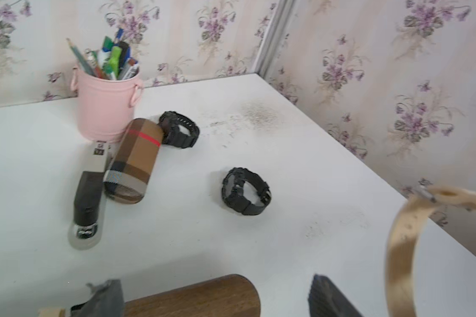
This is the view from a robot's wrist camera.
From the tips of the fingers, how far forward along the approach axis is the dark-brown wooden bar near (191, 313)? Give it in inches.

About 3.6 inches along the axis.

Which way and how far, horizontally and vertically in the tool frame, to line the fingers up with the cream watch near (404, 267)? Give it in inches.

The alignment correction needed for the cream watch near (404, 267) in the end effector's frame is 3.4 inches to the right and 1.0 inches down.

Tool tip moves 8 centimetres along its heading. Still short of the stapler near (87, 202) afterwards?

Yes

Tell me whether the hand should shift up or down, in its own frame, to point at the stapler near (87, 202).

For pointing at the stapler near (87, 202), the required vertical shift in gripper coordinates is down.

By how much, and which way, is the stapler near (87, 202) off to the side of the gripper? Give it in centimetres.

Approximately 14.9 centimetres to the left.

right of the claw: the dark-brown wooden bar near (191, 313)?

No

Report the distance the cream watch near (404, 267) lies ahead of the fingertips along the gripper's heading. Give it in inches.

1.1 inches.

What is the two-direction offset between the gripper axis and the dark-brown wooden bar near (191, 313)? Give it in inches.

It's 0.9 inches to the left and 6.2 inches down in the gripper's frame.

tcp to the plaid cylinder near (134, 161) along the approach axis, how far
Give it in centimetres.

29.1 centimetres along the approach axis.

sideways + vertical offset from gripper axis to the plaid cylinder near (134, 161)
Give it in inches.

The sideways and vertical offset from the gripper's axis to the plaid cylinder near (134, 161) is 4.8 inches to the left and 5.5 inches down.

